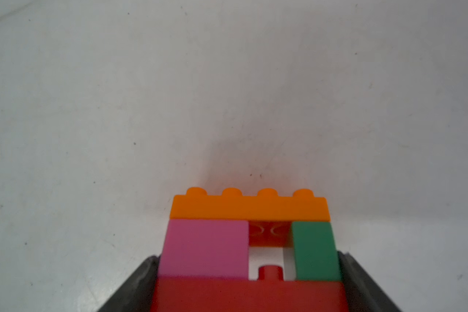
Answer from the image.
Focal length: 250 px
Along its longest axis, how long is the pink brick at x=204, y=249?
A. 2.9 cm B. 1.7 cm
A.

